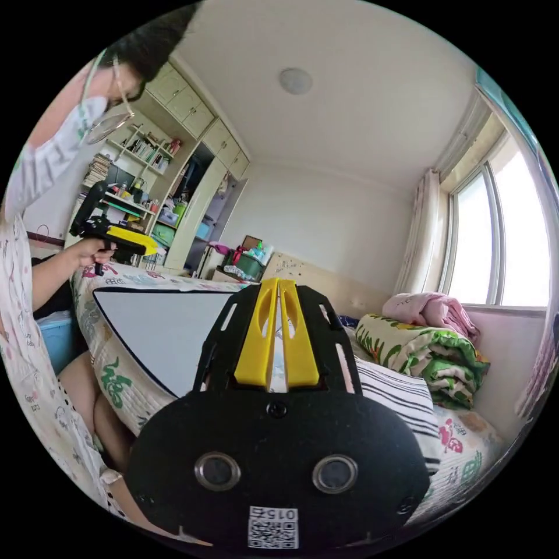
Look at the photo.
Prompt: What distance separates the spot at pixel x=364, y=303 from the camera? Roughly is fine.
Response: roughly 217 centimeters

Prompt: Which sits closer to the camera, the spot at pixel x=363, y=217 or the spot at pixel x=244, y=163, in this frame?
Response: the spot at pixel x=363, y=217

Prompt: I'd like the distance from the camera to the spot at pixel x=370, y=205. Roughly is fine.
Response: roughly 228 centimeters

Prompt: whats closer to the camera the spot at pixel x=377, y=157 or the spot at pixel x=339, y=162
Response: the spot at pixel x=377, y=157

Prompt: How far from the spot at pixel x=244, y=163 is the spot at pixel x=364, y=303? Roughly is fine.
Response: roughly 336 centimeters

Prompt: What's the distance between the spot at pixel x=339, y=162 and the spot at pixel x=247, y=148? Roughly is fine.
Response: roughly 177 centimeters

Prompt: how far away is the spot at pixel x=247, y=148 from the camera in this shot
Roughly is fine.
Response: roughly 253 centimeters

